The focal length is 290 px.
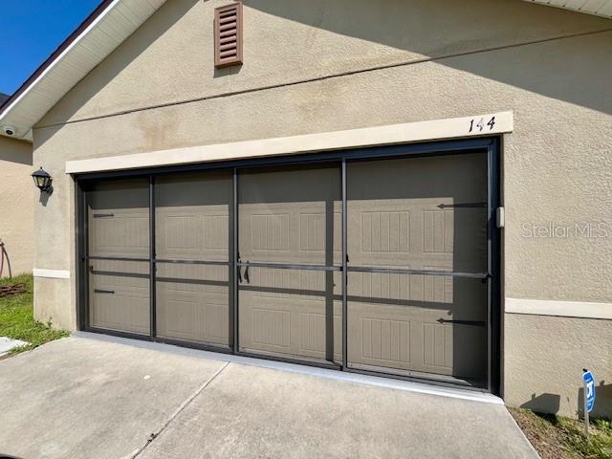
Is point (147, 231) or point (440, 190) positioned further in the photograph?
point (147, 231)

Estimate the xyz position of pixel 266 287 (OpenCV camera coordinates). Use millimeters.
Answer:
(-511, 745, 3783)

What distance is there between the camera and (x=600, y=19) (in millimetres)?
2533

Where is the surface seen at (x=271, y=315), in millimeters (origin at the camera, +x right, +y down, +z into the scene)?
(-447, 1097, 3764)

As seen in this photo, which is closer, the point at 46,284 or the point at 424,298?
the point at 424,298

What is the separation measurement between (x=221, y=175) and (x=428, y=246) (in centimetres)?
272

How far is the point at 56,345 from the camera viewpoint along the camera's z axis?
4.12 m

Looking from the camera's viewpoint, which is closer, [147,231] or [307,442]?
[307,442]

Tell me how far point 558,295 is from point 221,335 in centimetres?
377

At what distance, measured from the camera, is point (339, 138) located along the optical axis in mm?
3201

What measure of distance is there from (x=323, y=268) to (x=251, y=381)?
144 centimetres

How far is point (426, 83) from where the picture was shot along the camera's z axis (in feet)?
9.77

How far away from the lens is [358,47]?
3195 mm

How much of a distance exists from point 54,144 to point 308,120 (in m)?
4.18

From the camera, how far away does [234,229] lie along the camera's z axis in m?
3.73

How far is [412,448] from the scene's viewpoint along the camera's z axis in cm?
225

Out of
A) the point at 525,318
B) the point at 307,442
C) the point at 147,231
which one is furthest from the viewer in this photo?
the point at 147,231

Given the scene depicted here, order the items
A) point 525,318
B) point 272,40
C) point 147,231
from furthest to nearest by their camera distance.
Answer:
point 147,231, point 272,40, point 525,318

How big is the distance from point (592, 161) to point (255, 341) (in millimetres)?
3970

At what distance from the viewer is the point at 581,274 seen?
2627mm

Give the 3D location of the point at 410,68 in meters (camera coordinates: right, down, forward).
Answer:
(1.08, -1.66, 3.02)

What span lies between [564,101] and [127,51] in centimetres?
530

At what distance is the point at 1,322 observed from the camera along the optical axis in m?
4.88
